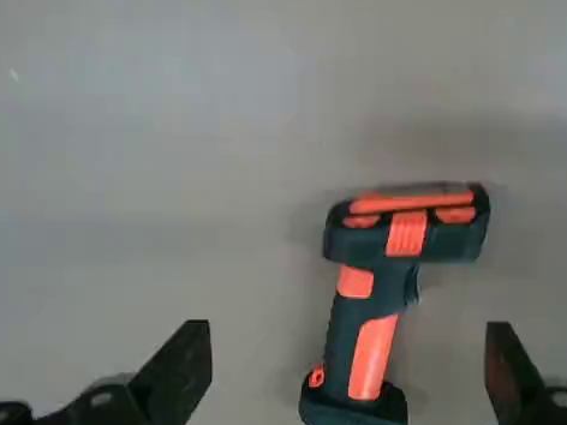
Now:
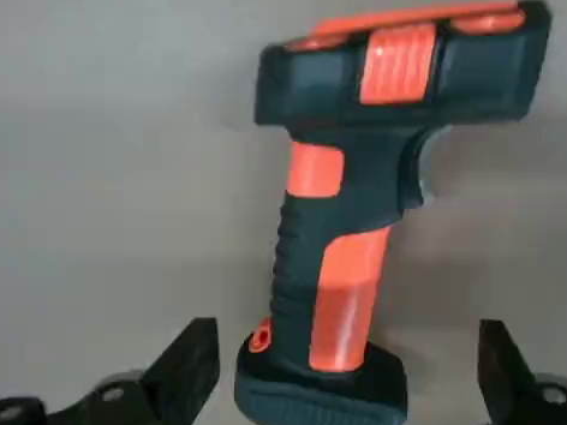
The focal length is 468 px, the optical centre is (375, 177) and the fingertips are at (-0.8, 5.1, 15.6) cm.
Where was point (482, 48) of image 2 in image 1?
[451, 231]
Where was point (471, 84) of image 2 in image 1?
[445, 249]
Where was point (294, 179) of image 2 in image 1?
[343, 286]
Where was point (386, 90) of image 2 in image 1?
[399, 250]
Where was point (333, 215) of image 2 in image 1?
[365, 307]
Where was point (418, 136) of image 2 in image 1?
[416, 264]
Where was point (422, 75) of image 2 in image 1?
[419, 242]
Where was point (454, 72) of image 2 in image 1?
[436, 243]
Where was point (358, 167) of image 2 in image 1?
[381, 281]
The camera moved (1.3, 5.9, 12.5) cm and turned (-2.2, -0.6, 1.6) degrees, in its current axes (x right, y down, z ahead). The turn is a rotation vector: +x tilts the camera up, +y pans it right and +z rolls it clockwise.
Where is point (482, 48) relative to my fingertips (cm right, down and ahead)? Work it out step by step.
In image 1: (451, 231)
Lens distortion: small
Corrected for the turn = (451, 231) rotated by (2.2, 0.6, -1.6) degrees = (457, 211)
Disparity in y = 211 - 48 = 163 px
Pixels from centre = 211 - 177 = 34 px
Depth = (focal length * move down - pixels from centre * move ahead) / disparity = (468 * 5.9 - 34 * 12.5) / 163 = (2761.2 - 425) / 163 = 2336.2 / 163 = 14.3 cm
Right of the camera = (x - centre x) * depth / focal length = (482 - 375) * 14.3 / 468 = 3.3 cm
Down from the camera = (y - centre y) * depth / focal length = (48 - 177) * 14.3 / 468 = -3.9 cm
From the fingertips = (right, down, depth) - fingertips = (3.3, -3.9, 14.3) - (-0.8, 5.1, 15.6) = (4.1, -9.0, -1.3) cm
Between the fingers? no
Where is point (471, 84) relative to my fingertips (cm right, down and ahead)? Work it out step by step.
In image 1: (445, 249)
Lens distortion: small
Corrected for the turn = (445, 249) rotated by (2.2, 0.6, -1.6) degrees = (451, 229)
Disparity in y = 229 - 84 = 145 px
Pixels from centre = 229 - 177 = 52 px
Depth = (focal length * move down - pixels from centre * move ahead) / disparity = (468 * 5.9 - 52 * 12.5) / 145 = (2761.2 - 650) / 145 = 2111.2 / 145 = 14.6 cm
Right of the camera = (x - centre x) * depth / focal length = (471 - 375) * 14.6 / 468 = 3.0 cm
Down from the camera = (y - centre y) * depth / focal length = (84 - 177) * 14.6 / 468 = -2.9 cm
From the fingertips = (right, down, depth) - fingertips = (3.0, -2.9, 14.6) - (-0.8, 5.1, 15.6) = (3.8, -8.0, -1.0) cm
Between the fingers? no
